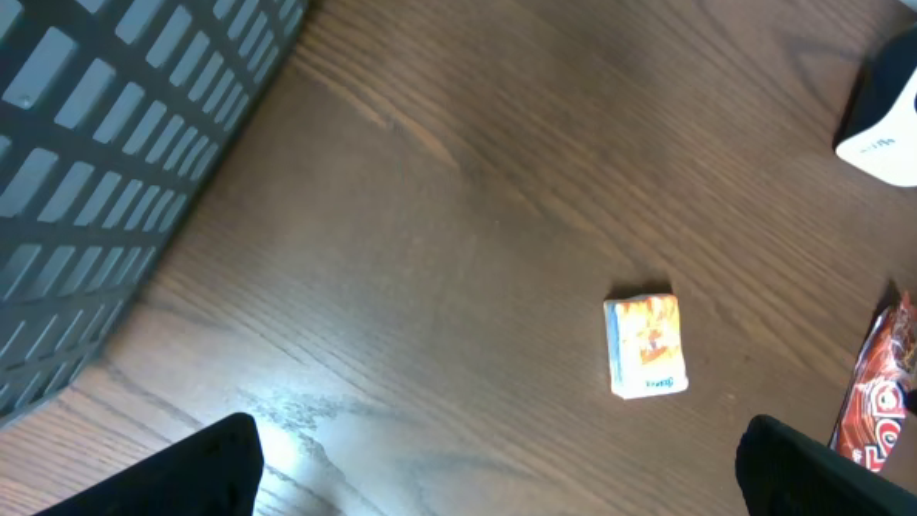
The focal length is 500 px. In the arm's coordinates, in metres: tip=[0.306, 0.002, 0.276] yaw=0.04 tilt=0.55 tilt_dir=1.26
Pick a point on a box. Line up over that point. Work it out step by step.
Box: at (642, 346)
Spot straight below the gripper: (416, 330)
Gap right in the image ~ 0.167 m
Gap up in the image ~ -0.011 m
Image right, in the arm's axes = (cos(yaw), sin(yaw)) = (cos(0.04), sin(0.04)) = (0.999, 0.040)
Image up, in the arm's axes = (-sin(yaw), cos(yaw)) = (-0.040, 0.999)
Move = gap right * image right + gap up * image up = 0.167 * (0.999, 0.040) + (-0.011) * (-0.040, 0.999) = (0.167, -0.004) m
Goal = tip + move = (0.306, 0.002) + (0.167, -0.004) = (0.473, -0.002) m
Distance to move = sqrt(0.167**2 + (-0.004)**2) = 0.167 m
Already lined up (within 0.02 m)? 0.167 >= 0.02, so no
